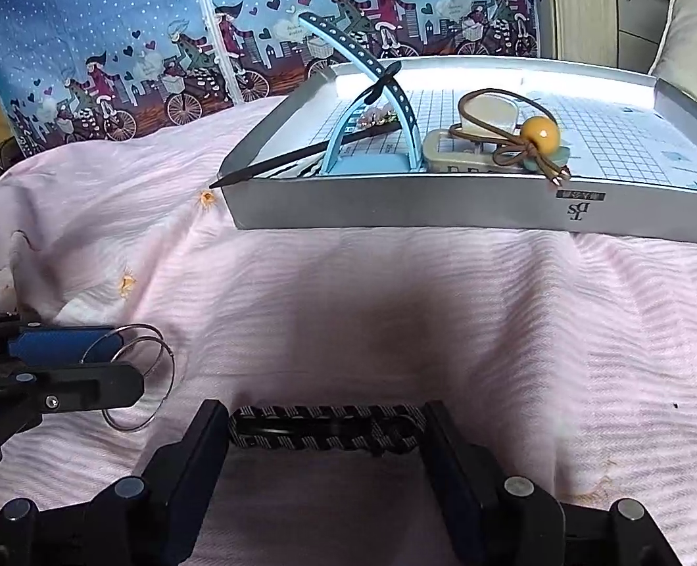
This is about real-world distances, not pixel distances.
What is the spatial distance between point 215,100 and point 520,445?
3.304ft

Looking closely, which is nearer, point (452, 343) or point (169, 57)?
point (452, 343)

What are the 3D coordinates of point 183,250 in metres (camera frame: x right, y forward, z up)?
(-0.095, 0.221, 0.020)

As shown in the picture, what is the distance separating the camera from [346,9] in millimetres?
746

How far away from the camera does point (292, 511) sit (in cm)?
10.3

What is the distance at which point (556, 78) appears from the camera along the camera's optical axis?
0.321 metres

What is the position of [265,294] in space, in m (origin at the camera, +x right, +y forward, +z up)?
(-0.037, 0.179, -0.005)

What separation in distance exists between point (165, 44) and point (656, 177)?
38.94 inches

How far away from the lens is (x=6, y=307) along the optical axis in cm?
20.3

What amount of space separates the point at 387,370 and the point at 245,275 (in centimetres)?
9.0

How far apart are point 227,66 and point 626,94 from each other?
2.733 ft

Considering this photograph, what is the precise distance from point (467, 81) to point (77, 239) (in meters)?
0.368

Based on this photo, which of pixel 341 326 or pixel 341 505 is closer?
pixel 341 505

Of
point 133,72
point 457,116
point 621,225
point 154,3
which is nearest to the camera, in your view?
point 621,225

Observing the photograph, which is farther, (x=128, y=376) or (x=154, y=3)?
(x=154, y=3)

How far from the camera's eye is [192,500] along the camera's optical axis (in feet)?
0.251

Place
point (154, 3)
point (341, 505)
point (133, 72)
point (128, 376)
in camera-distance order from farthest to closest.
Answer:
1. point (133, 72)
2. point (154, 3)
3. point (128, 376)
4. point (341, 505)

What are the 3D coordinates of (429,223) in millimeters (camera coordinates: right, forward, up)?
(40, 193, 29)

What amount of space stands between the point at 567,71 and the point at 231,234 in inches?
13.70

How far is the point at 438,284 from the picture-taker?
0.540 feet

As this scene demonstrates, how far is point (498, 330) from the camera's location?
0.460 ft

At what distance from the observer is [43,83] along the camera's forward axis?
78.8 centimetres

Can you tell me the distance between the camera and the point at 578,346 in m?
0.122
